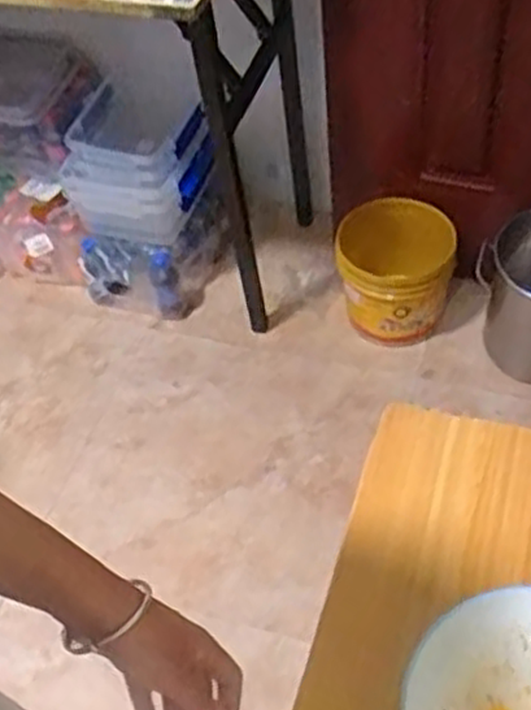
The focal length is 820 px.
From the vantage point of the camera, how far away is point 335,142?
1845 mm

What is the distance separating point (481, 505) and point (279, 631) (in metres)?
0.768

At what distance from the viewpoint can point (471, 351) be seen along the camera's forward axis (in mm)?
1654

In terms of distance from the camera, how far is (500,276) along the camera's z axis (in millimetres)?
1516

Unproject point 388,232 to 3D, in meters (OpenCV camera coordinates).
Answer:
(0.237, -0.228, 1.601)

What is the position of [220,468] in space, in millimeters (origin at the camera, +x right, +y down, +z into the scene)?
(-86, 221, 1568)

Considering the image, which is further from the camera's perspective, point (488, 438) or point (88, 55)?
point (88, 55)

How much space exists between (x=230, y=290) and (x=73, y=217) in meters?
0.361

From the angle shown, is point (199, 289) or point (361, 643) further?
point (199, 289)

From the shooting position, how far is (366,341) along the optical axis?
174.6cm

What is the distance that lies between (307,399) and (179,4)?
72.7cm

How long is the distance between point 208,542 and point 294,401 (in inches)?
13.18

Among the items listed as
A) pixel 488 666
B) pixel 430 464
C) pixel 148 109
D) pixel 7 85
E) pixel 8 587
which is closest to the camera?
pixel 8 587

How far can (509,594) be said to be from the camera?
1.772 feet

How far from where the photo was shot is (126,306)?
1.808 m

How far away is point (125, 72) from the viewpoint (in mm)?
1773

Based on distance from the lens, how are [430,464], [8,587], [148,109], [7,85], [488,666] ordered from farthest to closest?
[7,85] > [148,109] > [430,464] > [488,666] > [8,587]

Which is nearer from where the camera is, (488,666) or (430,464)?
(488,666)

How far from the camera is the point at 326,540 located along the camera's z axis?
1416 millimetres

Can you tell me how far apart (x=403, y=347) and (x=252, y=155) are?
0.733 metres

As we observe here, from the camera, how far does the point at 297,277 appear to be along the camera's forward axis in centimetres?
185.4

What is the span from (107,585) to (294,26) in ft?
4.610

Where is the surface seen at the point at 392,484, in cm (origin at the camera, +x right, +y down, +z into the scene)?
(10.3, 10.5, 65.3)
